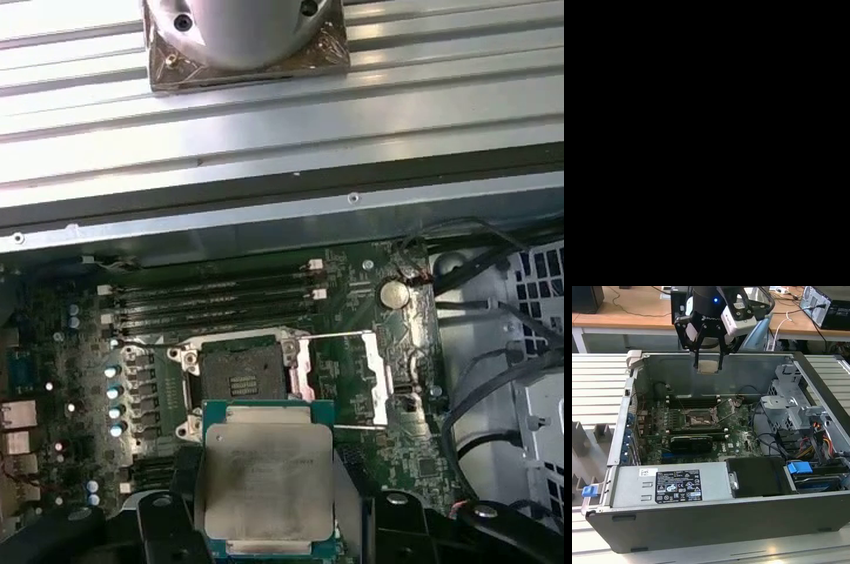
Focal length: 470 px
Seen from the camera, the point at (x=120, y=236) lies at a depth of 18.5 centimeters.
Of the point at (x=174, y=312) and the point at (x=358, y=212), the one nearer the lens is the point at (x=358, y=212).
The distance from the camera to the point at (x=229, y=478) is 15.4 centimeters.
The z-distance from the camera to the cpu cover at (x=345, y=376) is 33.4 centimeters.
